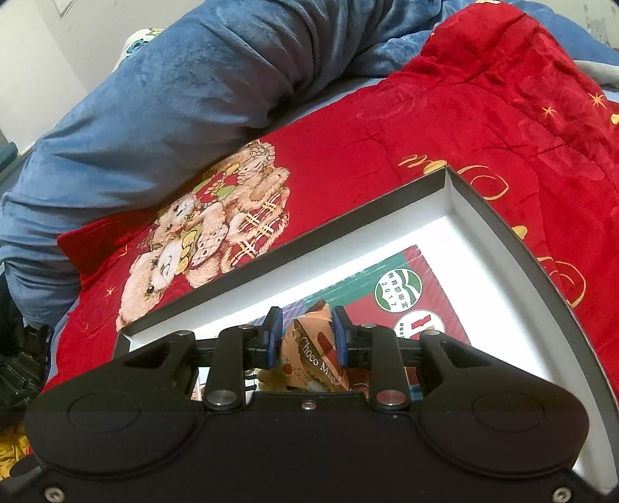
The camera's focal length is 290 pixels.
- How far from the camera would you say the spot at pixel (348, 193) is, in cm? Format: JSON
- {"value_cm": 26.9}
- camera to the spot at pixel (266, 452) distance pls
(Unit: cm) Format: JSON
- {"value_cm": 4.1}
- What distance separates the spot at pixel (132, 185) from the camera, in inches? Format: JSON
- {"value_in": 17.2}
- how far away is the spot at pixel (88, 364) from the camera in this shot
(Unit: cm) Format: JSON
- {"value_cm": 29.2}
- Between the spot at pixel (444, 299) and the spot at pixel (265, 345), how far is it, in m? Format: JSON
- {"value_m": 0.107}
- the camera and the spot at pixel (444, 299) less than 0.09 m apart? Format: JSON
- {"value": false}
